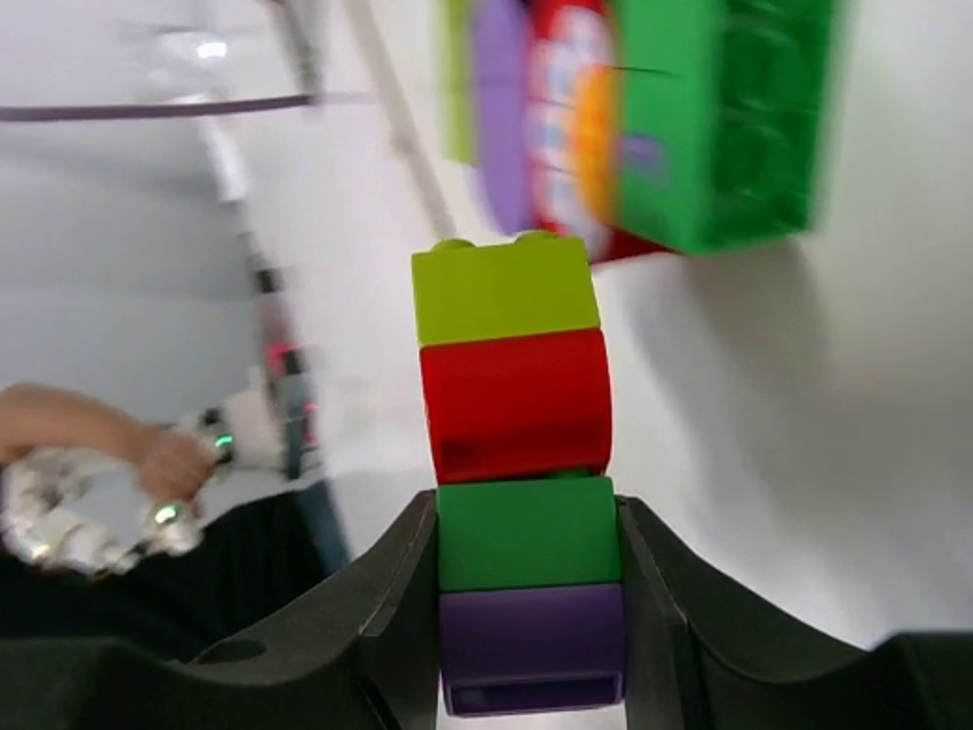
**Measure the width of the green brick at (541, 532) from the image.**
0.02 m.

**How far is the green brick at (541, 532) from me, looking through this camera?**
0.13 m.

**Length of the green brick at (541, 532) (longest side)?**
0.03 m.

